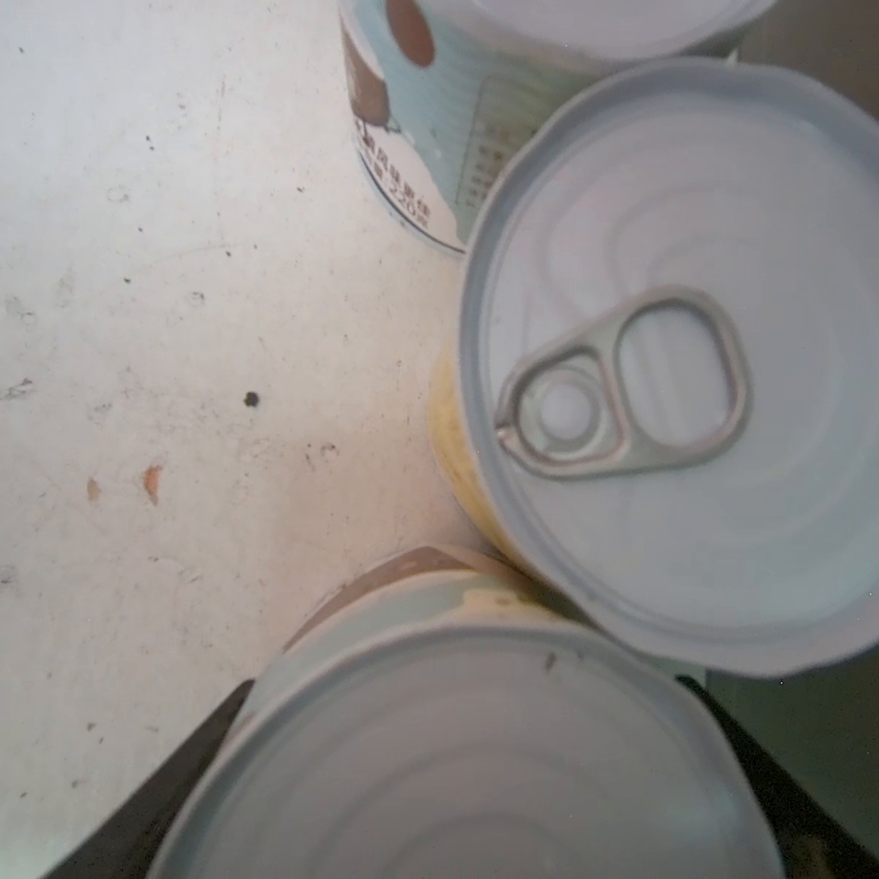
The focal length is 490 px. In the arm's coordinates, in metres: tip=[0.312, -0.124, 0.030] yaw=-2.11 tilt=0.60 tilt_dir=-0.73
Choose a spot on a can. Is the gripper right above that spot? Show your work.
Can: at (717, 398)
Where the gripper would land: (444, 675)
Error right in the image ≈ 0.029 m
Error up in the image ≈ 0.051 m
Image right, in the arm's axes = (cos(yaw), sin(yaw)) = (cos(-2.11), sin(-2.11)) = (-0.513, -0.858)
Image up, in the arm's axes = (-sin(yaw), cos(yaw)) = (0.858, -0.513)
Move = error right × image right + error up × image up = 0.029 × (-0.513, -0.858) + 0.051 × (0.858, -0.513) = (0.029, -0.051) m
Goal = tip + move = (0.312, -0.124) + (0.029, -0.051) = (0.341, -0.175) m
Length of the move = √(0.029² + (-0.051)²) = 0.059 m
Lined up (within 0.02 m)? 0.059 ≥ 0.02, so no
